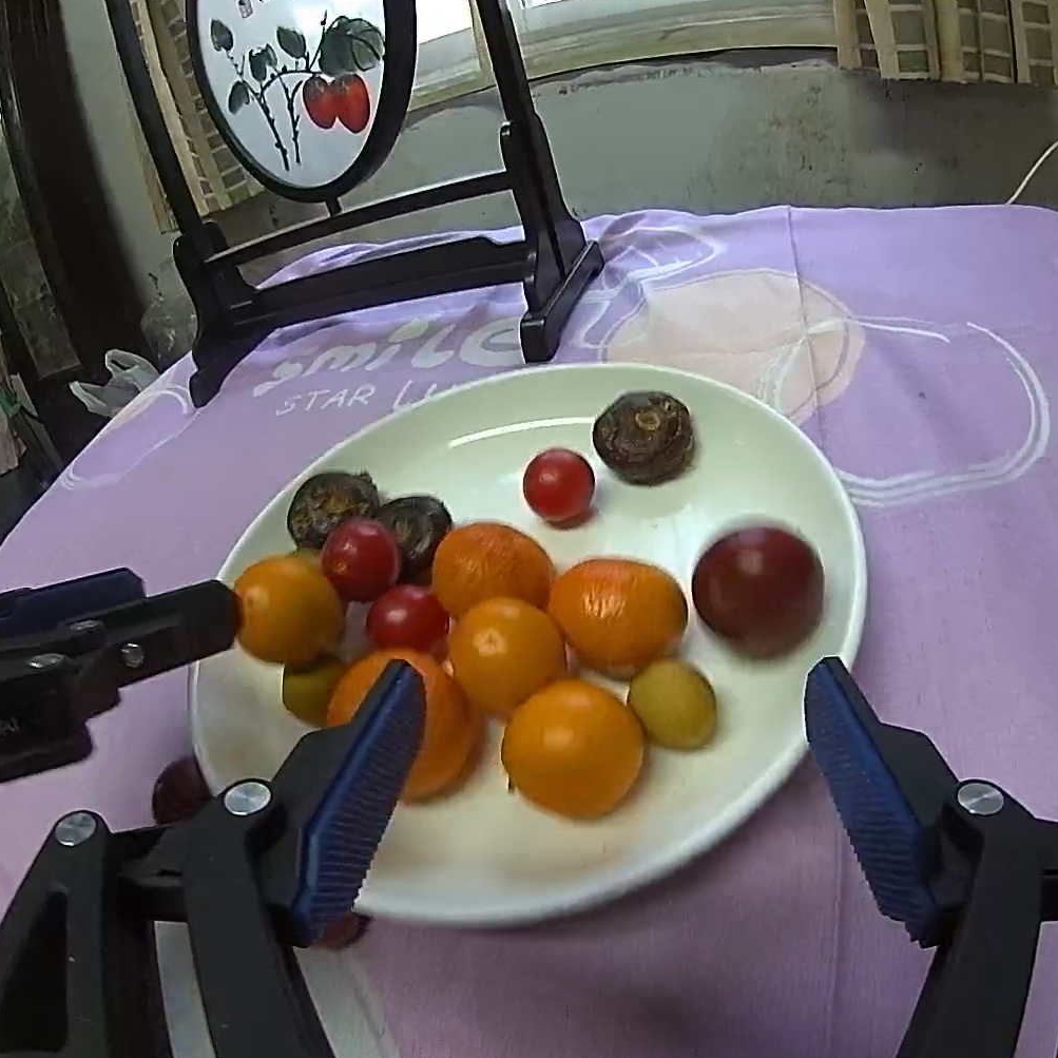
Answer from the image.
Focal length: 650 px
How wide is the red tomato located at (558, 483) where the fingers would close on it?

2.9 cm

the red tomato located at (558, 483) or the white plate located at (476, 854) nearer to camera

The white plate

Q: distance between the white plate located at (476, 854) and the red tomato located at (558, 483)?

14.6 cm

